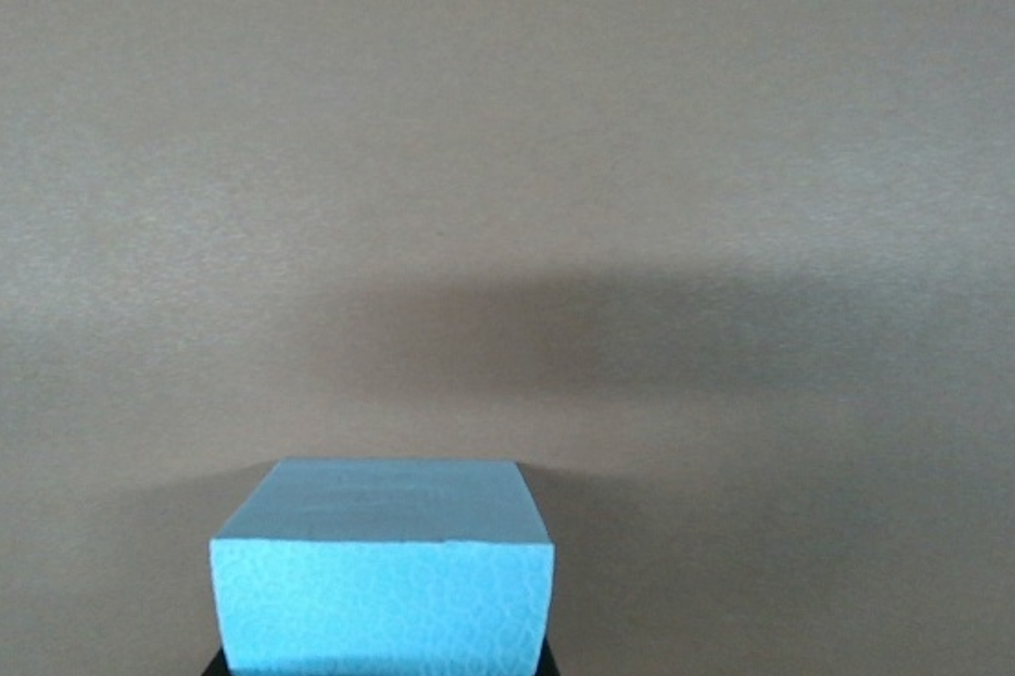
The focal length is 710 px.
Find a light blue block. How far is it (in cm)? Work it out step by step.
Location: (381, 585)
Edge pixels: (226, 651), (539, 651)
Size in pixels = 539 - 226 = 313 px
Actual size ≈ 5.7 cm
Depth = focal length * actual size / size in pixels = 710 * 5.7 / 313 = 12.9 cm
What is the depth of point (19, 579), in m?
0.18
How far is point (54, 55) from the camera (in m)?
0.16
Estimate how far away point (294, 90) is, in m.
0.16
